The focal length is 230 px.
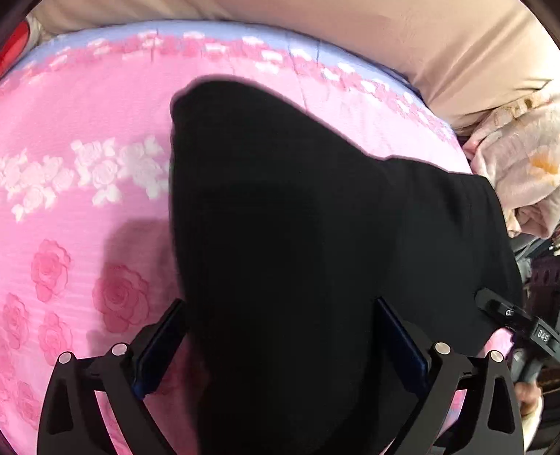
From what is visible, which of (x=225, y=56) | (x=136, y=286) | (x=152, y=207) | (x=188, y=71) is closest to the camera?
(x=136, y=286)

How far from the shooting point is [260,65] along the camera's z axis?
0.25 metres

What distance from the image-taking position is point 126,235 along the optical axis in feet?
0.35

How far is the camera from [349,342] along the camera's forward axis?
98mm

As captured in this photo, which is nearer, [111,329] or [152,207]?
[111,329]

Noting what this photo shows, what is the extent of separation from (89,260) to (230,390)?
0.10m

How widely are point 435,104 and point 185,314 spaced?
0.69m

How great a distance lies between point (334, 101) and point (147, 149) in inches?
9.41

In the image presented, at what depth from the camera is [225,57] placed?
237mm

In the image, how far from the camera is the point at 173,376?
85 millimetres

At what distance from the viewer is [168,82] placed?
0.582ft

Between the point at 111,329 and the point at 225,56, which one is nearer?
the point at 111,329

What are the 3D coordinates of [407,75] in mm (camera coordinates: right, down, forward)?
(325, -397, 417)

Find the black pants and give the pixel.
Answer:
[297, 249]

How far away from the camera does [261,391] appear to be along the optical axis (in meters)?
0.08

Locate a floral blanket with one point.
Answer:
(516, 169)

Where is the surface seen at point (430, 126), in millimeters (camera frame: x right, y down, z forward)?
(363, -250, 419)

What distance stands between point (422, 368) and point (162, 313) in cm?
11.8

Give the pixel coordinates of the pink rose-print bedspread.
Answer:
[78, 219]

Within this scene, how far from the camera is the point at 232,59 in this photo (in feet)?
0.79
